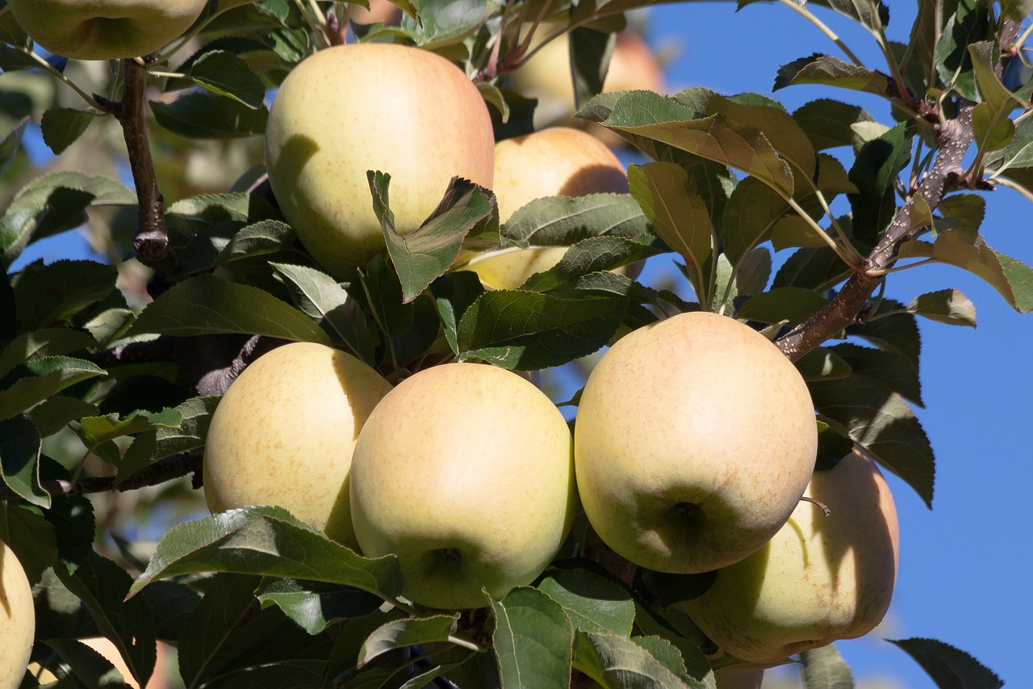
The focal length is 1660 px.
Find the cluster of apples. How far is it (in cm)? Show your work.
Location: (499, 438)
Opposite edges: (266, 158), (866, 629)
Apparent size = √((866 − 266)² + (629 − 158)²) = 763 px
Real size ≈ 24.6 cm
Distance from the camera = focal length × real size ÷ apparent size = 1660 × 24.6 ÷ 763 = 53.5 cm
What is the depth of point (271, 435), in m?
0.54
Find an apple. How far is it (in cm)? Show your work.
Location: (692, 443)
Opposite edges: (653, 569), (731, 319)
Apparent size = √((731 − 653)² + (569 − 319)²) = 262 px
Real size ≈ 8.1 cm
Distance from the camera = focal length × real size ÷ apparent size = 1660 × 8.1 ÷ 262 = 51.3 cm
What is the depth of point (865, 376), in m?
0.62
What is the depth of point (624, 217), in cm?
61.1
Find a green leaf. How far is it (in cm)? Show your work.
Location: (265, 552)
Opposite edges: (158, 542), (398, 567)
Apparent size = √((398 − 158)² + (567 − 542)²) = 241 px
Real size ≈ 7.2 cm
Distance from the camera = focal length × real size ÷ apparent size = 1660 × 7.2 ÷ 241 = 49.6 cm
